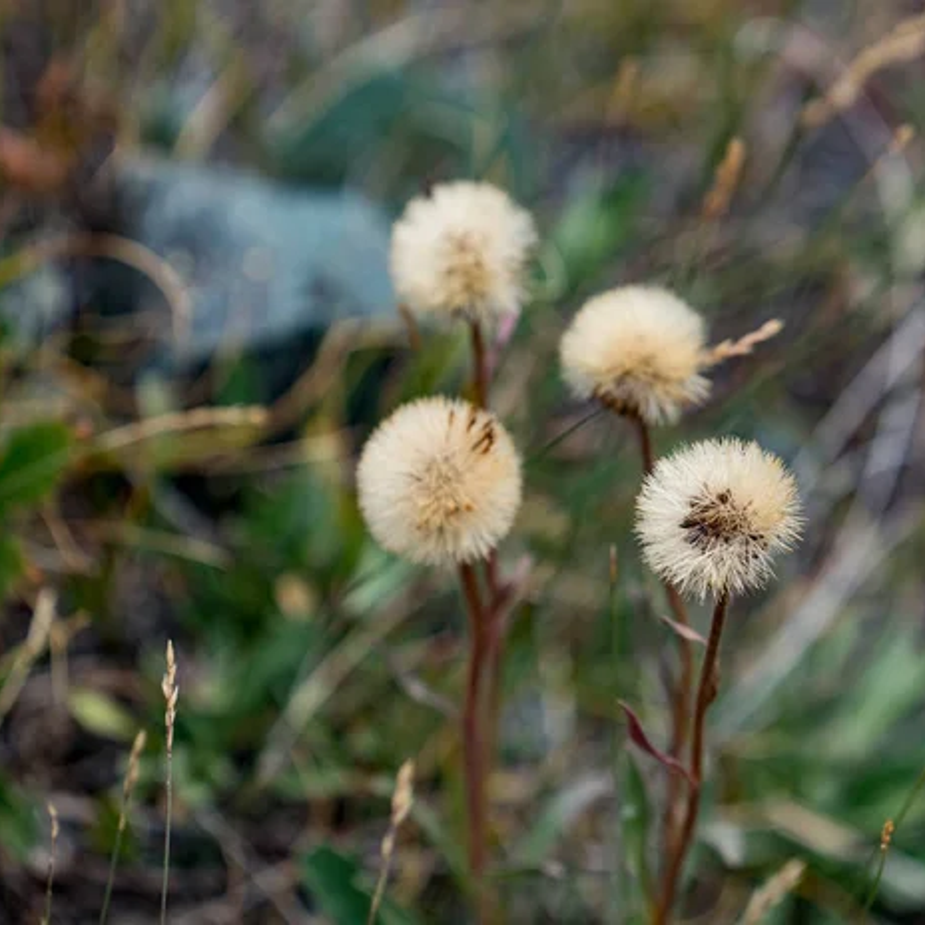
From the camera's point of view, is the white fluffy seedhead at (716, 517) or the thin wiry stalk at (682, 676) farther away? Reply in plain English.
Answer:
For the thin wiry stalk at (682, 676) versus the white fluffy seedhead at (716, 517), the deeper object is the thin wiry stalk.
Which one is more in the foreground, the spot at (403, 618) or the dandelion-like puffball at (439, 481)? Reply in plain English.
Answer:
Out of the spot at (403, 618) and the dandelion-like puffball at (439, 481), closest to the camera is the dandelion-like puffball at (439, 481).
Depth of the spot at (543, 756) from the viewer, in metres? Reply in plain English.
Answer:
The camera is separated from the spot at (543, 756) by 0.353 metres.
